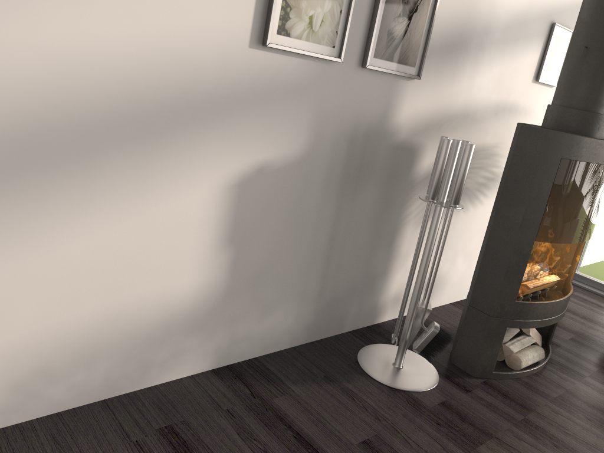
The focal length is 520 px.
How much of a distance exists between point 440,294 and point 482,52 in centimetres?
148

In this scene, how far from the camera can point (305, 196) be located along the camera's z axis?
2275 mm

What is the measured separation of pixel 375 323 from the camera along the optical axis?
2947 mm

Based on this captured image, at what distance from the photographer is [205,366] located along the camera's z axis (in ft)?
7.24

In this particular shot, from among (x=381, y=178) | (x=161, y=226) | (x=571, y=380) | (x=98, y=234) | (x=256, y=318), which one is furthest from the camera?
(x=571, y=380)

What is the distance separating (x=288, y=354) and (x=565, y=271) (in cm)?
171

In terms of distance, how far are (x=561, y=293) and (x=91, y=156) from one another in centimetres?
264

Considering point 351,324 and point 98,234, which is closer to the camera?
point 98,234

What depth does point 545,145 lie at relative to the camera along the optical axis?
2287mm

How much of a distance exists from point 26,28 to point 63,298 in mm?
835

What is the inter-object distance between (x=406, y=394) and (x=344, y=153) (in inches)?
43.8

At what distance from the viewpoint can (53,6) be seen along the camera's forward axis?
1.42m

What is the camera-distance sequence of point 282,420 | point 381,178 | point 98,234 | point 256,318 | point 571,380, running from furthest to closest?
point 571,380, point 381,178, point 256,318, point 282,420, point 98,234

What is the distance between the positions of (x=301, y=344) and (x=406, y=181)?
0.98 meters

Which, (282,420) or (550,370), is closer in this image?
(282,420)

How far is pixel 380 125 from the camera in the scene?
2446mm

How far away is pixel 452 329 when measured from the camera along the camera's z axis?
3068 mm

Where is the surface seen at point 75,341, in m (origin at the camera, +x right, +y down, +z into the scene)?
(-0.77, 0.46, 1.78)

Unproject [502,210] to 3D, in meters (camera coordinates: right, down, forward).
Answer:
(0.94, 0.02, 2.44)

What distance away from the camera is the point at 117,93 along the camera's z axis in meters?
1.61

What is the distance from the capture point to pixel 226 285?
214 centimetres

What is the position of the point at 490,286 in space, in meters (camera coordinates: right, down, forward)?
(0.90, 0.38, 2.50)
